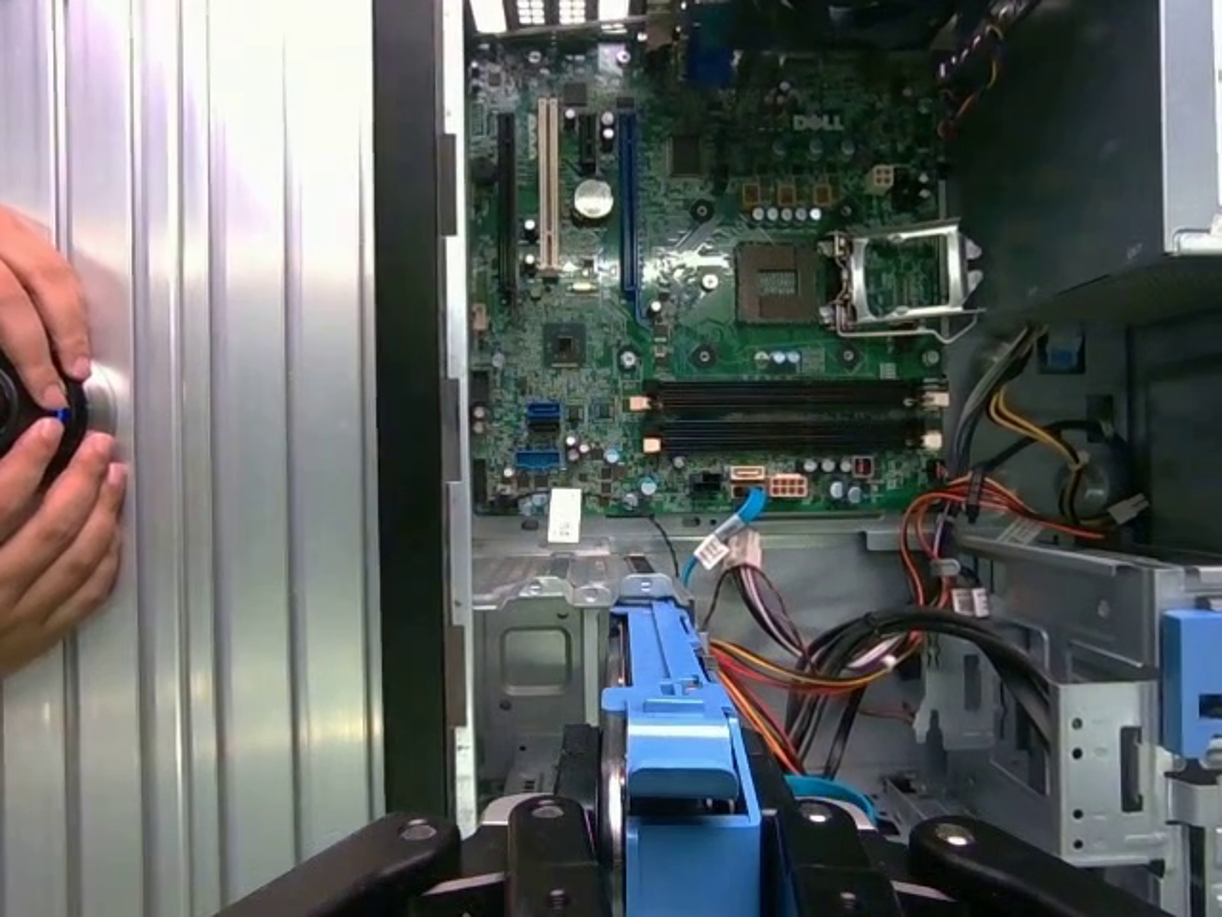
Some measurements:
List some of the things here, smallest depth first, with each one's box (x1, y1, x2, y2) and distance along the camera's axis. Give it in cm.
1. blue plastic latch: [601, 600, 741, 800], 13.5 cm
2. black ram slot: [496, 113, 517, 306], 37.9 cm
3. black ram slot: [645, 380, 922, 415], 38.1 cm
4. black ram slot: [647, 418, 926, 455], 38.3 cm
5. green motherboard: [468, 42, 941, 516], 38.7 cm

